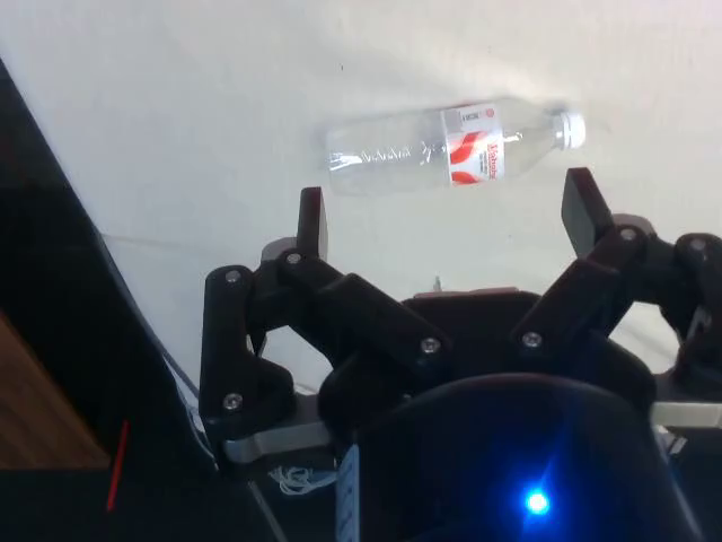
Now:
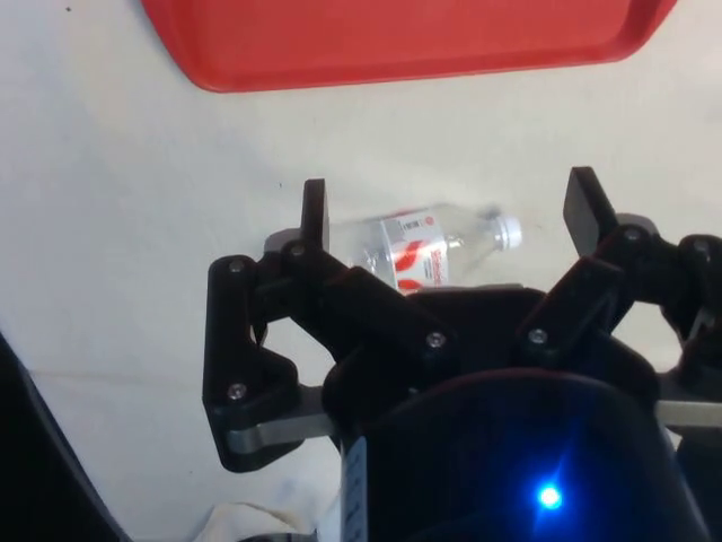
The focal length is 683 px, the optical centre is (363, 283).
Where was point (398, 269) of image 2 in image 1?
[453, 160]
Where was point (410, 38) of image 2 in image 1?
out of view
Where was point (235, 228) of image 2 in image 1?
[296, 109]
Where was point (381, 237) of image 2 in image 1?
[440, 128]
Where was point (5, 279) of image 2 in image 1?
[80, 144]
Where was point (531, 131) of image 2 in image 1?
[607, 23]
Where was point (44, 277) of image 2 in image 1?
[116, 145]
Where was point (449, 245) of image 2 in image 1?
[507, 140]
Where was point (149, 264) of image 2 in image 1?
[213, 140]
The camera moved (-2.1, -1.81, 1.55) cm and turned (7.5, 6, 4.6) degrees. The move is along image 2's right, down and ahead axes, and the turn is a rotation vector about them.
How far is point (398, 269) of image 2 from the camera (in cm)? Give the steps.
Same point in image 1: (453, 160)
Lens distortion: small
With the camera's turn undone = (453, 160) rotated by (-7.5, -6, -4.6) degrees = (374, 247)
Shift in x = 374 − 398 = -24 px
Pixels from centre = 374 − 363 = 11 px
Depth = (focal length × move right − pixels from centre × move ahead) ÷ shift = (683 × (-2.1) − 11 × 1.55) ÷ (-24) = (-1434.3 − 17.05) ÷ (-24) = -1451.35 ÷ (-24) = 60.5 cm
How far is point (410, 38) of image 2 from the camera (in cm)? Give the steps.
Same point in image 1: out of view, so can't triangulate
Depth by eye ≈ 51.0 cm
